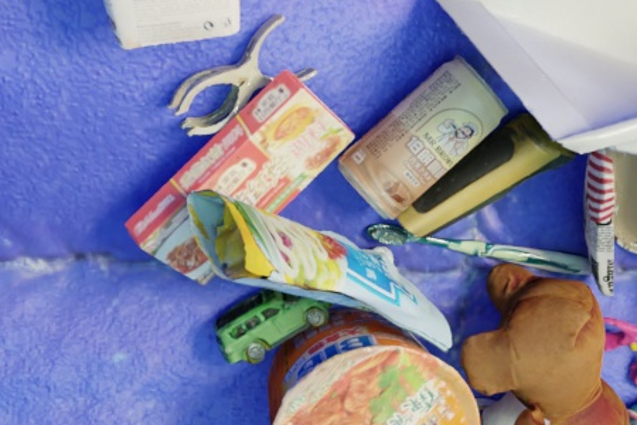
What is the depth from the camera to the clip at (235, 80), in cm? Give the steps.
Edge pixels: (193, 136), (309, 67)
Real size parallel to the image plane ≈ 9.1 cm
Apparent size = √((309 - 193)² + (136 - 67)²) = 135 px
Focal length ≈ 1300 px
Distance = focal length × real size / apparent size = 1300 × 9.1 / 135 = 87.6 cm
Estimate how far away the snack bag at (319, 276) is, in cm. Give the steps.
Edge pixels: (193, 226), (439, 310)
Real size parallel to the image plane ≈ 17.5 cm
Apparent size = √((439 - 193)² + (310 - 226)²) = 260 px
Distance = focal length × real size / apparent size = 1300 × 17.5 / 260 = 87.5 cm
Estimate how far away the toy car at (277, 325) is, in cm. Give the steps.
Edge pixels: (225, 361), (325, 302)
Real size parallel to the image plane ≈ 8.3 cm
Apparent size = √((325 - 225)² + (361 - 302)²) = 116 px
Distance = focal length × real size / apparent size = 1300 × 8.3 / 116 = 93.0 cm
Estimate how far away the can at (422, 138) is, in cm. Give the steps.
Edge pixels: (359, 193), (485, 81)
Real size parallel to the image plane ≈ 11.9 cm
Apparent size = √((485 - 359)² + (193 - 81)²) = 169 px
Distance = focal length × real size / apparent size = 1300 × 11.9 / 169 = 91.5 cm
